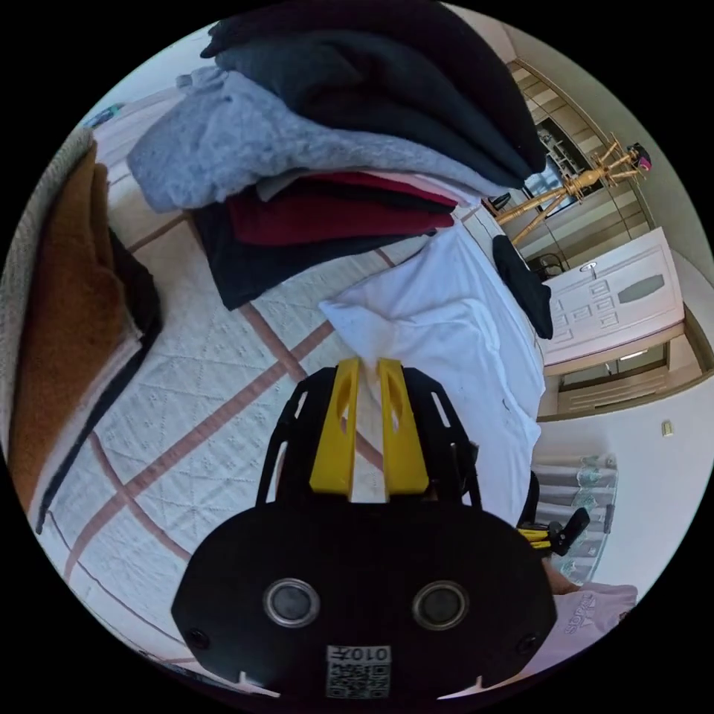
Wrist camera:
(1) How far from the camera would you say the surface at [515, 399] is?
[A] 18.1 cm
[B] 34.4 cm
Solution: B
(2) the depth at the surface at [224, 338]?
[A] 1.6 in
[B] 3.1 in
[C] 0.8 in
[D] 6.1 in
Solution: D
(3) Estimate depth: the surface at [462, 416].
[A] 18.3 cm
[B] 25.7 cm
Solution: B
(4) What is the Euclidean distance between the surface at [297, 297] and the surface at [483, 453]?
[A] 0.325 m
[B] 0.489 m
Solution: A
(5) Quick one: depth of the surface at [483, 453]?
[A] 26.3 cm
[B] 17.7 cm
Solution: A
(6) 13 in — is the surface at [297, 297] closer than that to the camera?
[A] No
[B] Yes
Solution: B
